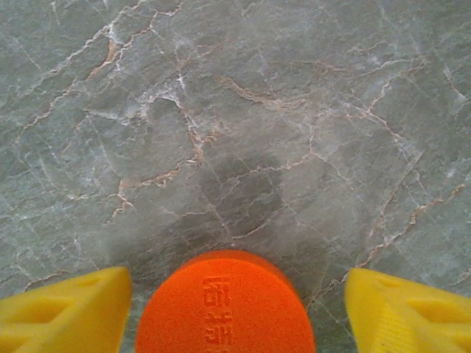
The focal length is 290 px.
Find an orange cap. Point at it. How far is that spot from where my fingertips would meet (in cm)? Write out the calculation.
Where the fingertips would meet: pixel (239, 282), depth ≈ 9.3 cm
Orange cap: pixel (228, 301), depth ≈ 7.9 cm
Forward = object depth - fingertip depth = 7.9 - 9.3 = -1.4 cm
Right of the fingertips ≈ -0.3 cm
Down from the fingertips ≈ 0.0 cm
Straight-line distance = sqrt(forward^2 + right^2 + down^2) = sqrt((-1.4)^2 + (-0.3)^2 + 0.0^2) = 1.4 cm
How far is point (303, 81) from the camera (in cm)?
10.3
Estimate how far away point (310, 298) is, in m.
0.10
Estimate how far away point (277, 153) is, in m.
0.10
